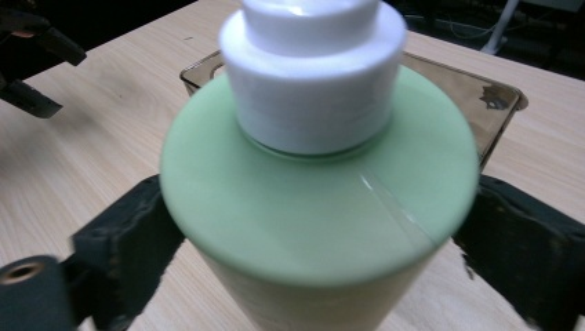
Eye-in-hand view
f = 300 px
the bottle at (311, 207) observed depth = 6 centimetres
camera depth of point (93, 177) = 31 centimetres
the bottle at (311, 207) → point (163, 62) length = 47 centimetres
